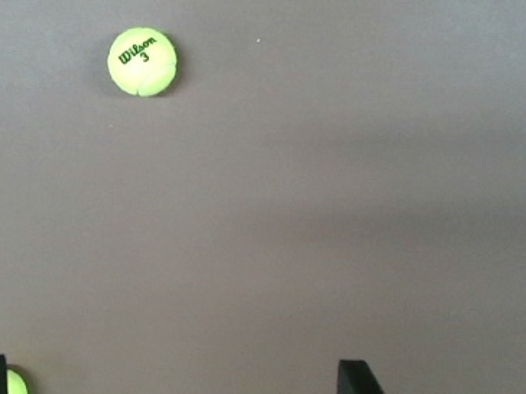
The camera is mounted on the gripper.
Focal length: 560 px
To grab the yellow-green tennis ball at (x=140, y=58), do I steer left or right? left
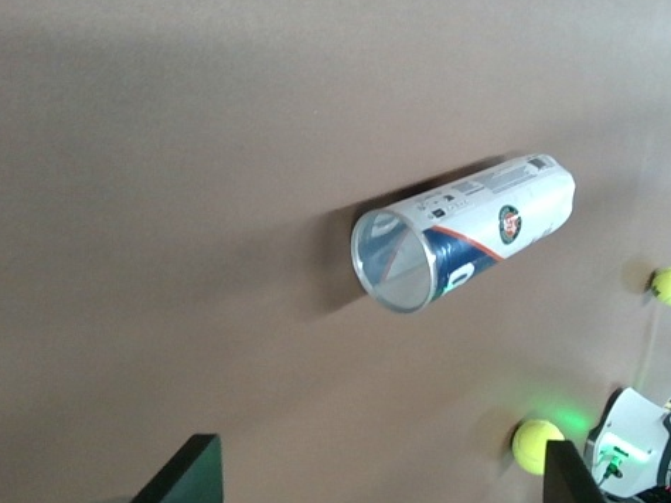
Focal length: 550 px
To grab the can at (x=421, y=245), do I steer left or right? right
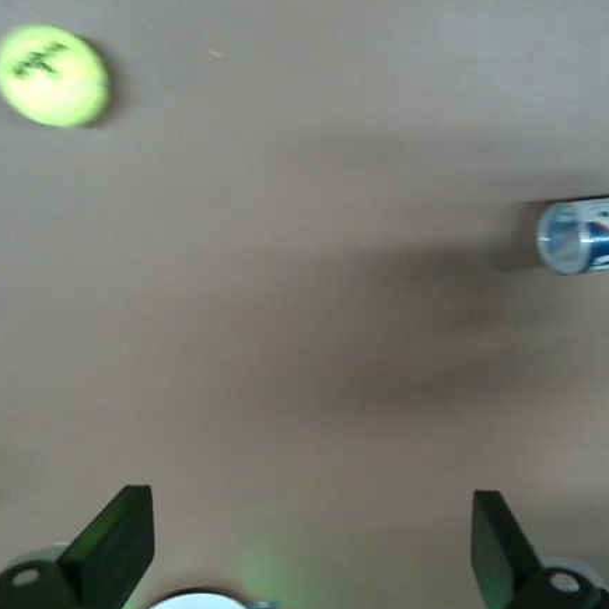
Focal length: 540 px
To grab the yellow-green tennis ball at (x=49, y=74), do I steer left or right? left
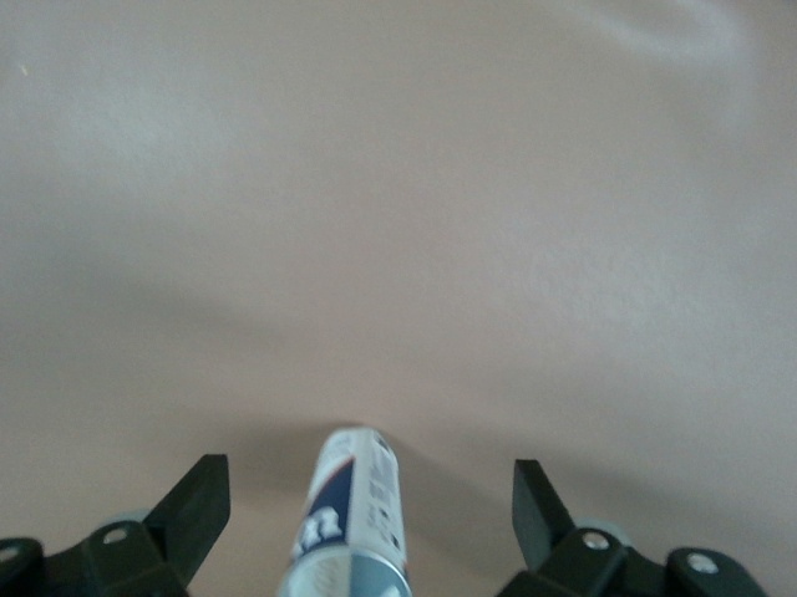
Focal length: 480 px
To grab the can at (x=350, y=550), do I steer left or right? left
